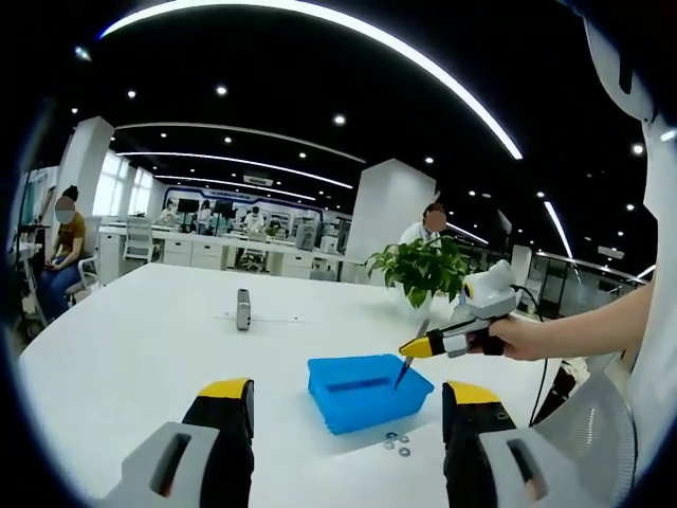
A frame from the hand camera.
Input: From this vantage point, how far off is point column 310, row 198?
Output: 5003 mm.
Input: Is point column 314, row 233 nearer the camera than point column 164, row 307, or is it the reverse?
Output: Point column 164, row 307.
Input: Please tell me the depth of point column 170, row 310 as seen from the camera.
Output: 423 mm.
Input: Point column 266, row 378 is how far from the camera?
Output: 316 mm.
